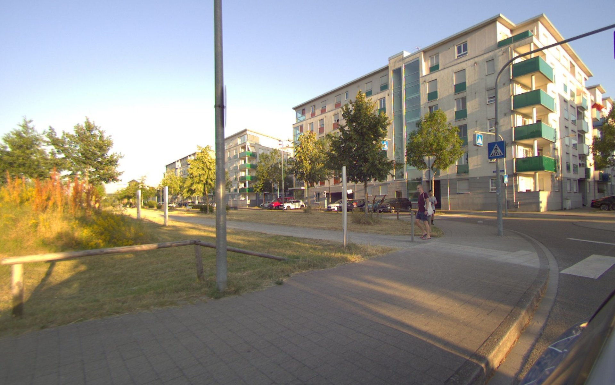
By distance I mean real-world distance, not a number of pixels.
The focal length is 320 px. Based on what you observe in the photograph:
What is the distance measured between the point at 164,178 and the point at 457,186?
40669 millimetres

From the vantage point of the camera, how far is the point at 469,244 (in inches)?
353

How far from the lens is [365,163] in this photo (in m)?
14.8

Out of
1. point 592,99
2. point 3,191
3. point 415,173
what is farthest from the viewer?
point 592,99

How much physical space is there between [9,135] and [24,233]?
25393 mm

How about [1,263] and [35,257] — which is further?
[35,257]

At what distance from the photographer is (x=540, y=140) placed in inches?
1186

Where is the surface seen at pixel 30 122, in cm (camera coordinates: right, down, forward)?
(-2279, -530, 2658)

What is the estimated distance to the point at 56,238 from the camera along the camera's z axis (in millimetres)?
7764

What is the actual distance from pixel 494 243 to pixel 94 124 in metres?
23.9

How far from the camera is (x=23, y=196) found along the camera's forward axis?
9.53 meters

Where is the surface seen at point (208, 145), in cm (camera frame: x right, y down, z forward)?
(-938, -411, 3149)

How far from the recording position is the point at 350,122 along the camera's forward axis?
16.0 m

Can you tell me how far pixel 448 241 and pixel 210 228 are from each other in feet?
34.2

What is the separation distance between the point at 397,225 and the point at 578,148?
117 feet

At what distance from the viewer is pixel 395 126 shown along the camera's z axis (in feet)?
135

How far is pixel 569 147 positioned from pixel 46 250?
44.0 metres

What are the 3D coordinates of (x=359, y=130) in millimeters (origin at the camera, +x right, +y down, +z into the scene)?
(2926, -2898, 16477)

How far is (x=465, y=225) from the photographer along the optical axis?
48.2 feet

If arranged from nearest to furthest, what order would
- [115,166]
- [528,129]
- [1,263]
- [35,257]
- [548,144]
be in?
1. [1,263]
2. [35,257]
3. [115,166]
4. [528,129]
5. [548,144]

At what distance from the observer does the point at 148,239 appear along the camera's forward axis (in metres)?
9.64

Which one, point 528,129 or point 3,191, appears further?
point 528,129

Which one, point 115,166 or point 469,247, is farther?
point 115,166
